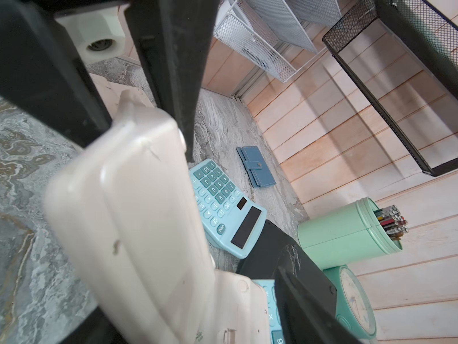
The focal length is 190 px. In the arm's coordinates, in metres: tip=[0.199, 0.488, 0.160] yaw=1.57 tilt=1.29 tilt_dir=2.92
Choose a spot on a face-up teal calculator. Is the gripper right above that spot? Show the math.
Face-up teal calculator: pixel (233, 218)
Where the gripper would land: (120, 317)
Offset right in the picture ≈ 0.131 m
Offset up in the picture ≈ 0.131 m
Picture right, in the arm's axes = (cos(yaw), sin(yaw)) = (cos(1.57), sin(1.57)) = (0.001, 1.000)
Picture up, in the arm's axes = (-sin(yaw), cos(yaw)) = (-1.000, 0.001)
Move = offset right × picture right + offset up × picture up = 0.131 × (0.001, 1.000) + 0.131 × (-1.000, 0.001) = (-0.131, 0.131) m
Target = tip + move = (0.199, 0.488) + (-0.131, 0.131) = (0.068, 0.619) m
Distance to move = √((-0.131)² + 0.131²) = 0.185 m
Lined up (within 0.02 m)? 0.185 ≥ 0.02, so no
